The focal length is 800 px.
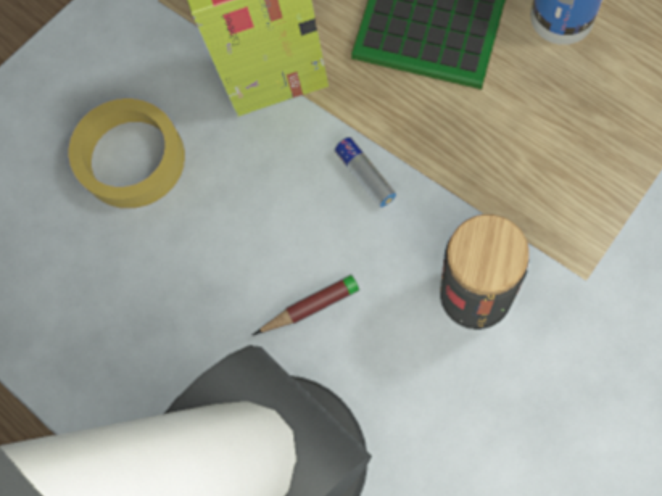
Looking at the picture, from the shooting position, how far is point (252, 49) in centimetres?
69.9

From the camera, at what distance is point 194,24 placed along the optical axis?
827 mm

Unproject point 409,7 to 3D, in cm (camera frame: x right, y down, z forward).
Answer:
(7.8, -23.0, 79.0)

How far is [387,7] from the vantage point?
0.792m

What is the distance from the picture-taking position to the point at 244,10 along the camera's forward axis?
65.1cm

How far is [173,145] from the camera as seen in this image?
0.760 m

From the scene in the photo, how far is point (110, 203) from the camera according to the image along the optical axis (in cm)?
76.6

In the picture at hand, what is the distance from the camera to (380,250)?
73.4 centimetres

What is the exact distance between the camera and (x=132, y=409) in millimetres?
709

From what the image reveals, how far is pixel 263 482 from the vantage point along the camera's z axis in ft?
1.552
